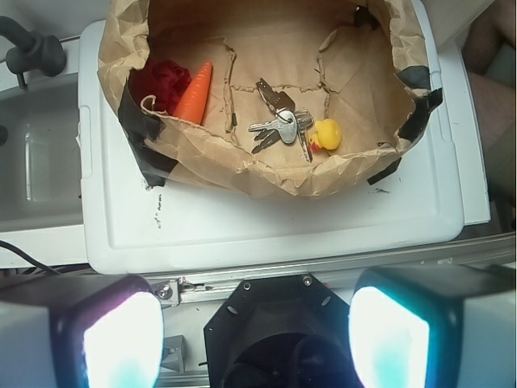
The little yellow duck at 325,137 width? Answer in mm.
I'd estimate 29 millimetres.
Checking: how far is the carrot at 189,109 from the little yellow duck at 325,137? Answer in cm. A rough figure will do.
It comes to 14 centimetres.
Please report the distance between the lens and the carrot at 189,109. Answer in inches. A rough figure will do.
10 inches, roughly.
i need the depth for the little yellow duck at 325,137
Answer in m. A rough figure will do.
Around 0.26 metres.
